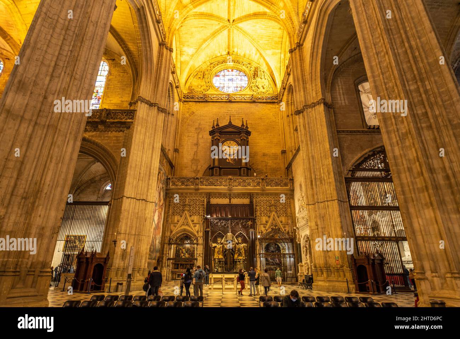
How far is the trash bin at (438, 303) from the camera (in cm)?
449.6
